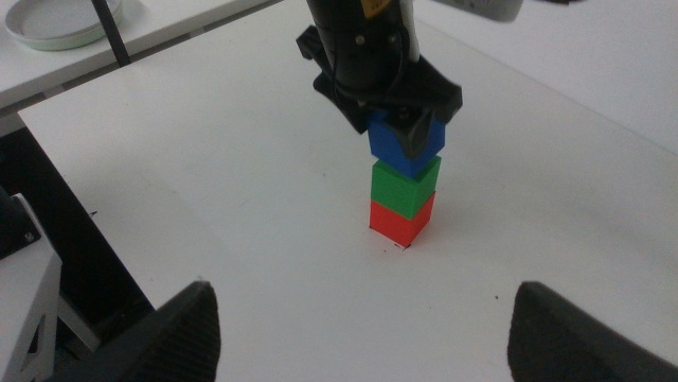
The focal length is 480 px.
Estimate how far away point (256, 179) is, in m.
0.588
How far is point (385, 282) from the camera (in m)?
0.494
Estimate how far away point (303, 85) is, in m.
0.711
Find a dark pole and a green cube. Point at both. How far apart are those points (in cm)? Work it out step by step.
Dark pole: at (107, 24), depth ≈ 70.5 cm
Green cube: at (400, 192), depth ≈ 46.2 cm
Difference in the image plane ≈ 46.6 cm
Depth difference = 70.5 − 46.2 = 24.3 cm
Distance = √(difference in the image plane² + depth difference²) = √(46.6² + 24.3²) = 52.6 cm
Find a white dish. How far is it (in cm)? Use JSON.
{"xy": [53, 24], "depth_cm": 80.7}
